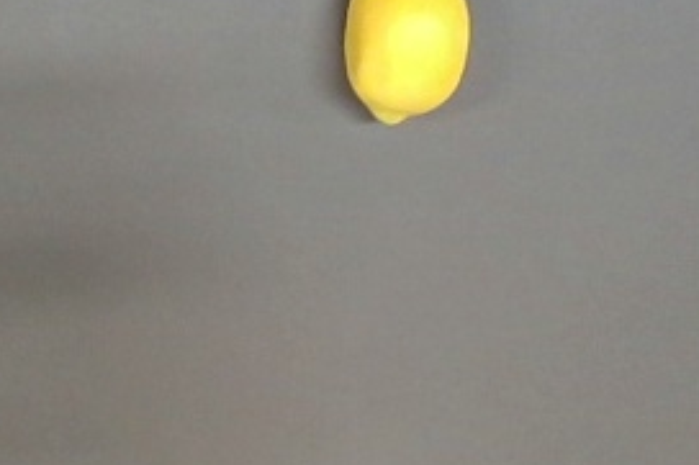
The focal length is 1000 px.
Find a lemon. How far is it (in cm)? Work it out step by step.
Pixel: (407, 6)
Endpoints: (345, 35), (468, 35)
Apparent span = 468 - 345 = 123 px
Real span ~ 6.2 cm
Distance from the camera = focal length * real span / apparent span = 1000 * 6.2 / 123 = 50.4 cm
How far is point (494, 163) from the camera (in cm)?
56.9
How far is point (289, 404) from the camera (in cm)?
60.0
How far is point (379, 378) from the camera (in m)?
0.60
